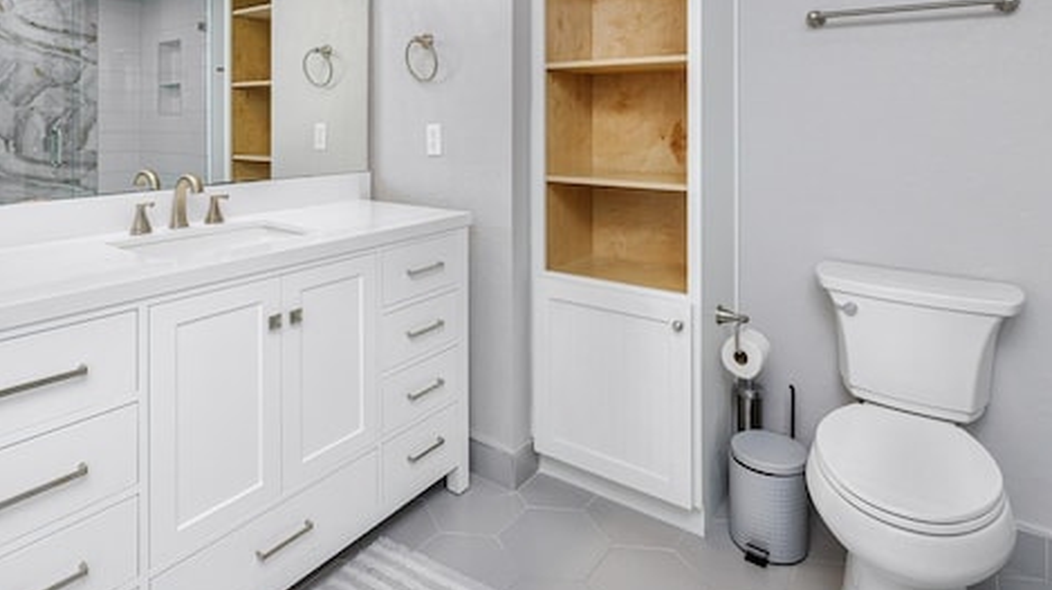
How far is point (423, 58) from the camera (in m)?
2.436
